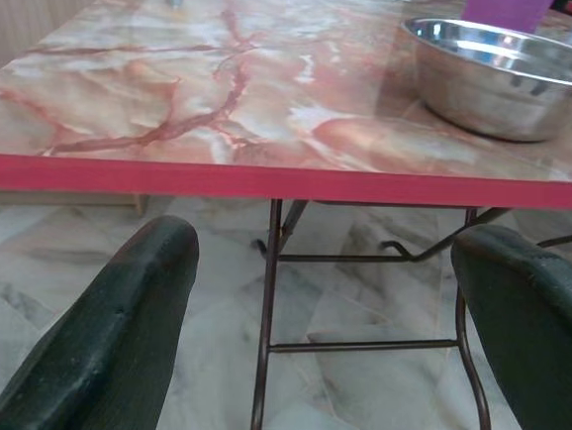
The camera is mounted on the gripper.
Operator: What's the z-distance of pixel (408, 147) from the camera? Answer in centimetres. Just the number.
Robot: 23.5
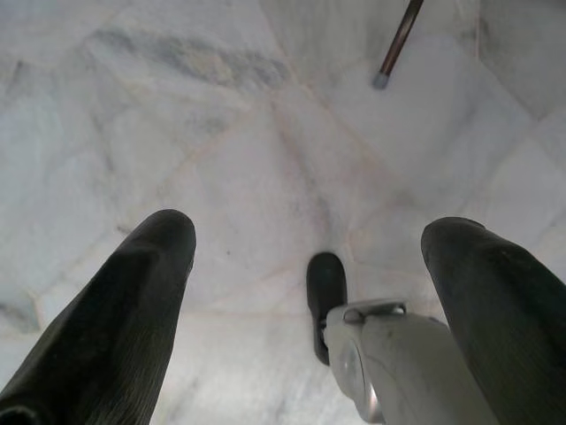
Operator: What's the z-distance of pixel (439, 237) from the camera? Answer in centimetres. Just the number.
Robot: 9.5
